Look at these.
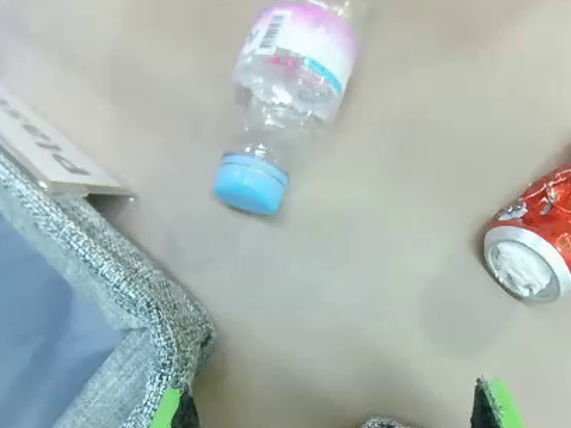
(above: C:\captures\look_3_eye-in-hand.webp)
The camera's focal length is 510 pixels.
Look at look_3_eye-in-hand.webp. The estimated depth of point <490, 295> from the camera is 26.3 cm.
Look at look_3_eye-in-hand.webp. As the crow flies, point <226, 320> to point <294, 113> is 10.8 cm.
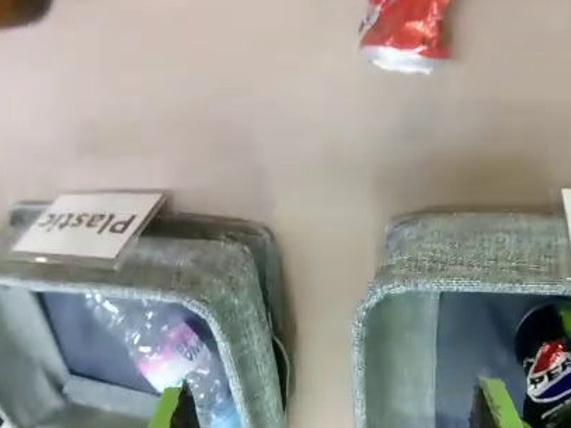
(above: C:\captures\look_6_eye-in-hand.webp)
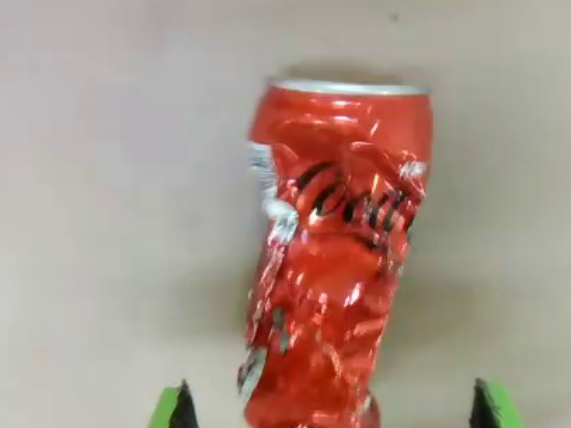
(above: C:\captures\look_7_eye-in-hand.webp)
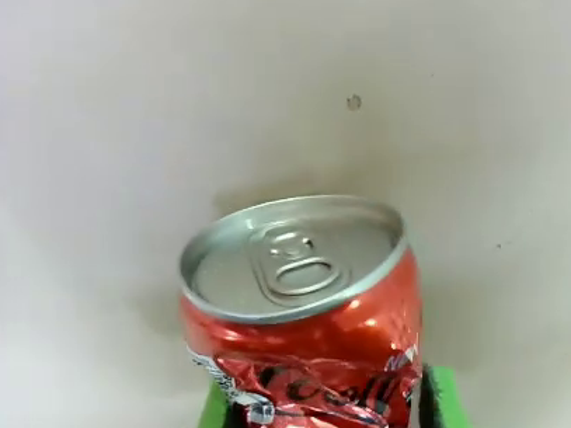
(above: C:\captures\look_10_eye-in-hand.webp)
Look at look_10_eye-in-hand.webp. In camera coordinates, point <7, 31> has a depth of 11.2 cm.
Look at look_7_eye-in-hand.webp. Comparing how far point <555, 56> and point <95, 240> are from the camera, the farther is point <95, 240>.
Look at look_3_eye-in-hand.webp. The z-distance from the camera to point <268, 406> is 24.3 cm.
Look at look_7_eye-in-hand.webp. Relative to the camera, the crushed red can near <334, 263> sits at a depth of 15.2 cm.
